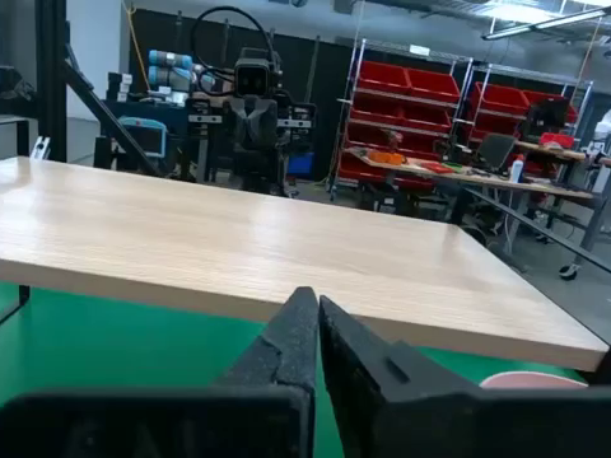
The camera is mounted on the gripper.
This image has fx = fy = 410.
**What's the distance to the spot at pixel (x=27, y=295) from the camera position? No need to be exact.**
0.4 m or so.

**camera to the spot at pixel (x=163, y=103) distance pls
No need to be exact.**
It's about 2.5 m away.

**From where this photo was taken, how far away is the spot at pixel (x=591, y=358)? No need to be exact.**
Maybe 0.2 m.

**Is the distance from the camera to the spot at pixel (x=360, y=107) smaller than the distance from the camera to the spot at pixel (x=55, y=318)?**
No

